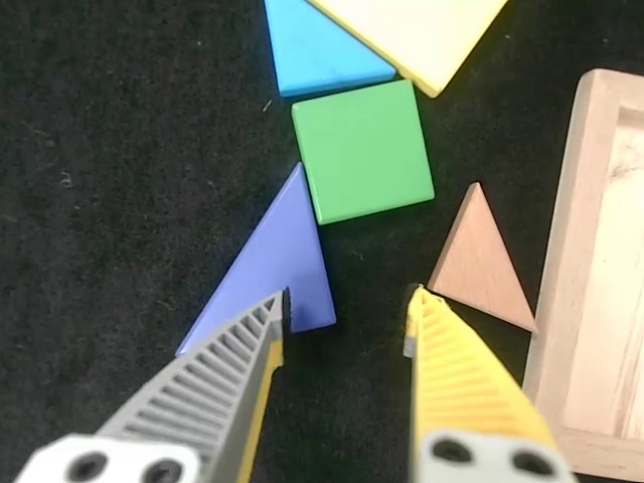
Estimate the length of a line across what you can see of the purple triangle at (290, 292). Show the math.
Real size ~ 3.4 cm
Edges: (236, 258), (335, 321)
Apparent size = sqrt((335 - 236)**2 + (321 - 258)**2) = 117 px
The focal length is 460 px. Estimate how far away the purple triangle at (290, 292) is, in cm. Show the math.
Depth = focal length * real size / apparent size = 460 * 3.4 / 117 = 13.4 cm
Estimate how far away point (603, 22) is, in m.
0.142
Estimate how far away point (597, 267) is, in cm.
14.1
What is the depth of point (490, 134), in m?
0.142
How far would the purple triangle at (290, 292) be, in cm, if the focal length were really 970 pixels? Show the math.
Depth = focal length * real size / apparent size = 970 * 3.4 / 117 = 28.2 cm
